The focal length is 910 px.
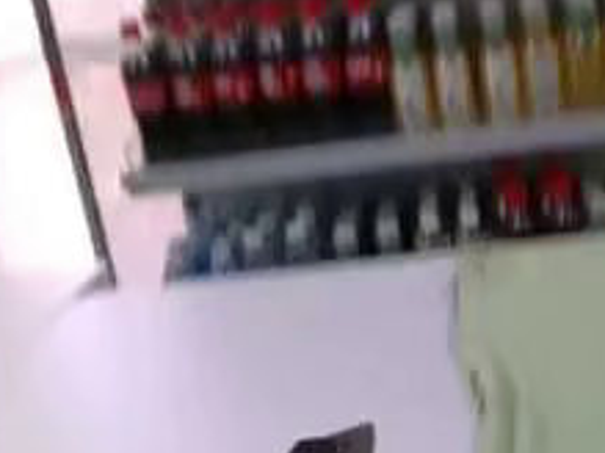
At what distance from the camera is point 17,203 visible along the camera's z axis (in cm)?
249.7

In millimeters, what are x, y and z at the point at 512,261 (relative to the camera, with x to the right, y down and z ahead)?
(128, 21, 542)

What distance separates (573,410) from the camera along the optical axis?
1.282 feet

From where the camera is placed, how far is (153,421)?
0.460 metres

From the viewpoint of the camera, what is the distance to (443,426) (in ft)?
1.314

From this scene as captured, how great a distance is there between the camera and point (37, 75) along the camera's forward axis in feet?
7.809

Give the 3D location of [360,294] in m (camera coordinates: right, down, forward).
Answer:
(0.036, 0.040, 0.543)

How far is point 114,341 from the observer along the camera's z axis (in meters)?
0.556

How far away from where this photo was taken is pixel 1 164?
8.099 feet

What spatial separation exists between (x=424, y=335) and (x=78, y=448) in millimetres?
175

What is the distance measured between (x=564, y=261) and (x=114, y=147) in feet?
4.998

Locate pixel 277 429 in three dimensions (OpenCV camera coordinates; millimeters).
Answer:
(-9, 93, 429)

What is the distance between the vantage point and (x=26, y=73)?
93.67 inches

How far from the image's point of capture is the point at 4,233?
252.8cm
